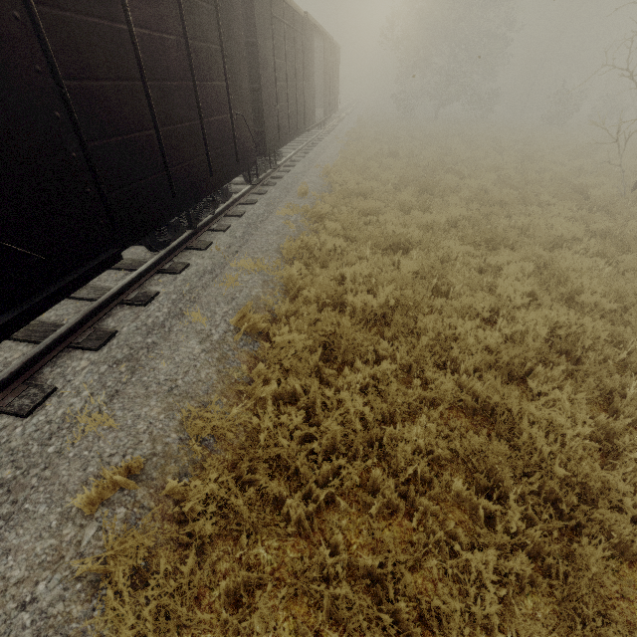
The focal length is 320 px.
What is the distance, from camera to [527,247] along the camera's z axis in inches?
287

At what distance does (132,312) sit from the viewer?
4824 mm

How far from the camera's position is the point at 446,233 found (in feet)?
27.5

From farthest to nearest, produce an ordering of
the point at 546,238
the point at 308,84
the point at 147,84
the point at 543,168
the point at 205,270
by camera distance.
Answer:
the point at 543,168
the point at 308,84
the point at 546,238
the point at 205,270
the point at 147,84

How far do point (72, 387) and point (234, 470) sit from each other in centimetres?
209

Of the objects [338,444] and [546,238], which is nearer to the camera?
[338,444]

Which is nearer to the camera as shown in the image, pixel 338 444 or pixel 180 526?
pixel 180 526

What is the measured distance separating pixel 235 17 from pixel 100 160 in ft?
16.6

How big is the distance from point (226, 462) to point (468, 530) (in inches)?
99.6

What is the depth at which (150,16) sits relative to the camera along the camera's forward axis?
3980 mm

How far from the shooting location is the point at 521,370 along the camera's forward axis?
14.4 ft

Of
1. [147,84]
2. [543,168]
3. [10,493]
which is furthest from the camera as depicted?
[543,168]

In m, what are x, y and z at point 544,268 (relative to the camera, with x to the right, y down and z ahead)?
(5.01, -1.11, 7.05)

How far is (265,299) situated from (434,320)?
2843 millimetres

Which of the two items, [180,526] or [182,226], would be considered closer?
[180,526]

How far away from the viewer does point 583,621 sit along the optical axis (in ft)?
7.94

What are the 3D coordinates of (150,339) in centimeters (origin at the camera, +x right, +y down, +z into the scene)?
(-234, 30, 444)

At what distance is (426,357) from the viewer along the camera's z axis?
455cm

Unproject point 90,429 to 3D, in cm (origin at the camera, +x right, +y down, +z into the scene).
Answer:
(-240, 116, 334)

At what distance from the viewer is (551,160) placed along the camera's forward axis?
1555 centimetres

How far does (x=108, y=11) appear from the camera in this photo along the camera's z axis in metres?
3.38
